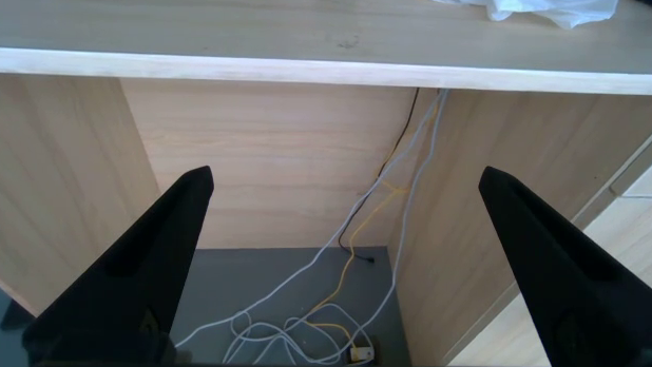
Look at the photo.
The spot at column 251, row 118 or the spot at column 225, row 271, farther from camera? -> That would be the spot at column 225, row 271.
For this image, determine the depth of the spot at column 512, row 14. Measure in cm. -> 35.5 centimetres, roughly.
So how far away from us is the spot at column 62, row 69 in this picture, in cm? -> 25.6 centimetres or so.
